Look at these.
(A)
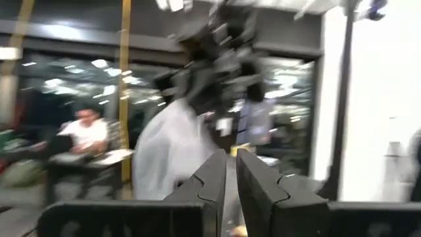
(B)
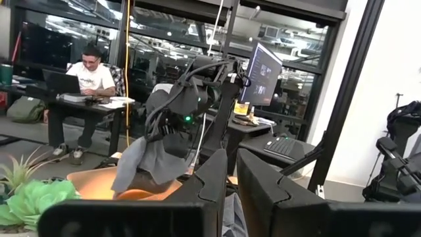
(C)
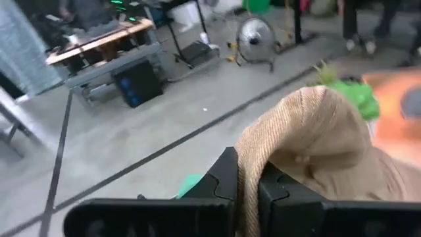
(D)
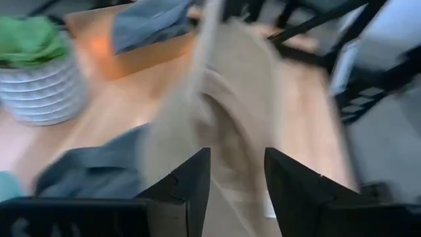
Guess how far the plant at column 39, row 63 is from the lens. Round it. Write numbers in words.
Thirty centimetres.
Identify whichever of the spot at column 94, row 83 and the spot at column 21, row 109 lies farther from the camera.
The spot at column 94, row 83.
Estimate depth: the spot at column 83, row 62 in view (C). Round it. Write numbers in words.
Two hundred fifty-eight centimetres.
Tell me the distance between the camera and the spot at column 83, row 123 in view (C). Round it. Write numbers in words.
Two hundred seventy-nine centimetres.
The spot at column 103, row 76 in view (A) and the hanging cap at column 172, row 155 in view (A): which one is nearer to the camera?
The hanging cap at column 172, row 155 in view (A).
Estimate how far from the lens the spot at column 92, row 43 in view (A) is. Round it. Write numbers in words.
Three hundred twenty-six centimetres.
